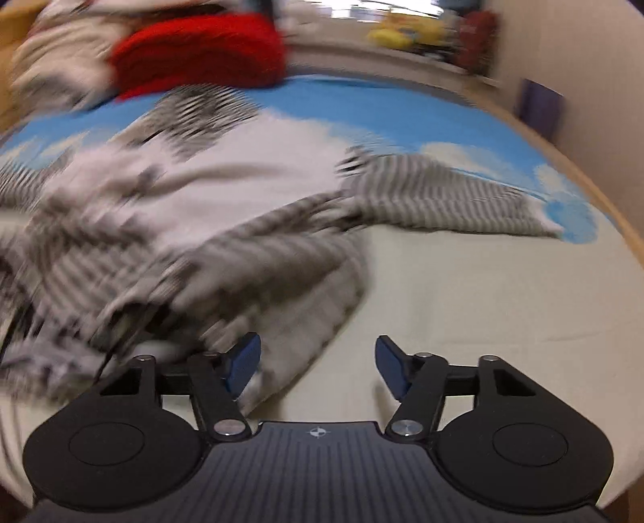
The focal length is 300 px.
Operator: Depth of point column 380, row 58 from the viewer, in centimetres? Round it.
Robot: about 108 centimetres
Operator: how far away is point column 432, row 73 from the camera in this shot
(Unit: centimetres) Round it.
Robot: about 112 centimetres
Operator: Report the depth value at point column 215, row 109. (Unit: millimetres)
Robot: about 519 millimetres
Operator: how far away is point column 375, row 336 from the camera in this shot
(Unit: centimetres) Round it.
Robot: about 23 centimetres
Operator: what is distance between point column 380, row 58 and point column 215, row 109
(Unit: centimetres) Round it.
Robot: about 96 centimetres
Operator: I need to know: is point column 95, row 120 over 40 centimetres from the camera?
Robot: yep
